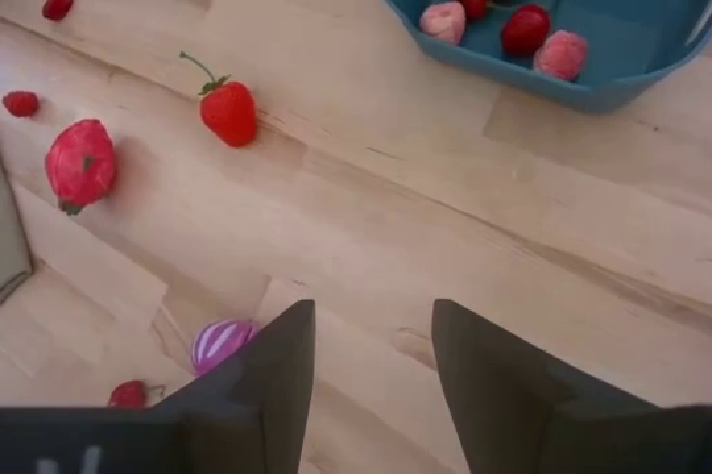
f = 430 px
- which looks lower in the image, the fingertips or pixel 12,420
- pixel 12,420
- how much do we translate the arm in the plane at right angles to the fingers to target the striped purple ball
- left 3.1 inches / down 3.5 inches
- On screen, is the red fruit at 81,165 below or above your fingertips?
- above
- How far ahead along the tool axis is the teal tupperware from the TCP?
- 6.2 inches
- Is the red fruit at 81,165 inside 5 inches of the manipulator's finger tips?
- no
